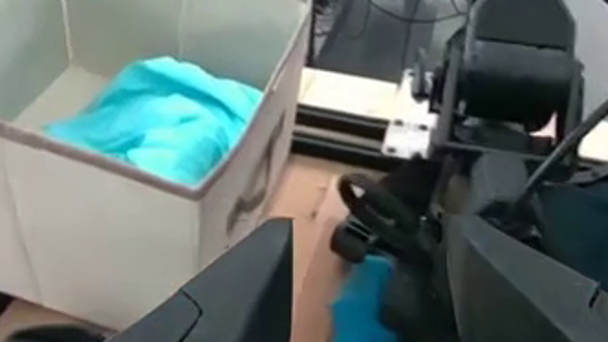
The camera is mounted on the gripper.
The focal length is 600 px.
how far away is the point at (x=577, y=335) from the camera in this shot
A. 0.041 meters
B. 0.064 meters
B. 0.064 meters
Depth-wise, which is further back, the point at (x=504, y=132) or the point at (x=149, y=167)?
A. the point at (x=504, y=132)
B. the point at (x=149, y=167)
B. the point at (x=149, y=167)
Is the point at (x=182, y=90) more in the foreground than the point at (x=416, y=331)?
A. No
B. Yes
A. No
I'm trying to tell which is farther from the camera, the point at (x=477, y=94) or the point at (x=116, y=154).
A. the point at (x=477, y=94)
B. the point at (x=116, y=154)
B. the point at (x=116, y=154)
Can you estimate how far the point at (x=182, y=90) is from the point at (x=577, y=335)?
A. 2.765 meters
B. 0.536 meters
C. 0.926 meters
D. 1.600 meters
B. 0.536 meters
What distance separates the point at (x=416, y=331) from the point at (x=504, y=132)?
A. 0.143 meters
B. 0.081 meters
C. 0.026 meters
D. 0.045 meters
A. 0.143 meters
